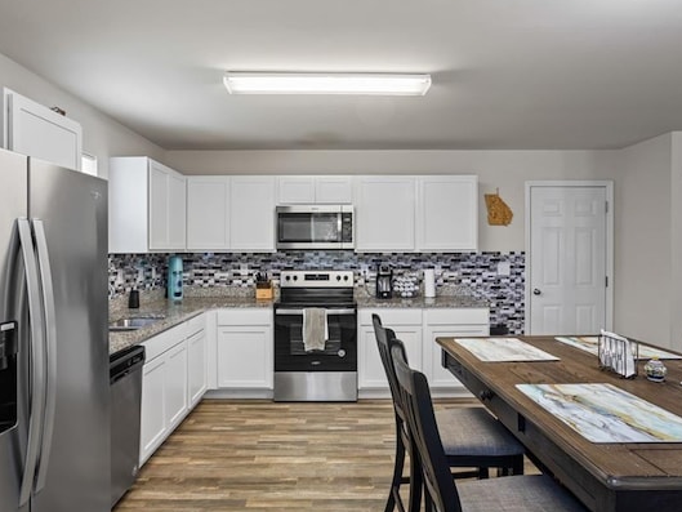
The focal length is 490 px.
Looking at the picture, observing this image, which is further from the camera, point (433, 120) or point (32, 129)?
point (433, 120)

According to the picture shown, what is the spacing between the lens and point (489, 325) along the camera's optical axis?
4647 mm

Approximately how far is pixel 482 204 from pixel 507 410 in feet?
11.9

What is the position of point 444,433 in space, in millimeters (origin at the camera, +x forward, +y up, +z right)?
(2169, -780, 451)

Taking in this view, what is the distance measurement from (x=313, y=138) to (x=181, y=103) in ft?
4.68

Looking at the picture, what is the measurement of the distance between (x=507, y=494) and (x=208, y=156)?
440 centimetres

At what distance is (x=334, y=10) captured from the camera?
83.0 inches

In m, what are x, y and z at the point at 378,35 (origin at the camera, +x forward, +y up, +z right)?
(2.36, 1.06, 0.18)

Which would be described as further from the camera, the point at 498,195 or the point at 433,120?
the point at 498,195

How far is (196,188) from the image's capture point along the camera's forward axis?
15.5 ft

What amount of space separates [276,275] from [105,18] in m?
3.20

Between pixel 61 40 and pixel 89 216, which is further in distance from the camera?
pixel 61 40

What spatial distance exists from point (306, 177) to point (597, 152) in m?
3.11

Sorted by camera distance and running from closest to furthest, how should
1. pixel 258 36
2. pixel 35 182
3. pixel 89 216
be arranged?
pixel 35 182, pixel 89 216, pixel 258 36

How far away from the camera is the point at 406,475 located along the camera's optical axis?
299 cm

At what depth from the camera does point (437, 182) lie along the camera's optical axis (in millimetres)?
4765

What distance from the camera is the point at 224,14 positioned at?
6.99 feet

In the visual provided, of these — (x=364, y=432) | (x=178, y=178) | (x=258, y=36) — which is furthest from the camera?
(x=178, y=178)

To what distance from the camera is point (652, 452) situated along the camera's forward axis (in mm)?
1241

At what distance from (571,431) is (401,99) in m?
2.55

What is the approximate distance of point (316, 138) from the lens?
4.54 m

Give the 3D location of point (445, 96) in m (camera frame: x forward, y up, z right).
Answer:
(3.30, 1.07, 0.70)

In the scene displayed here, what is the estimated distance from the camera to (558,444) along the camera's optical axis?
52.2 inches
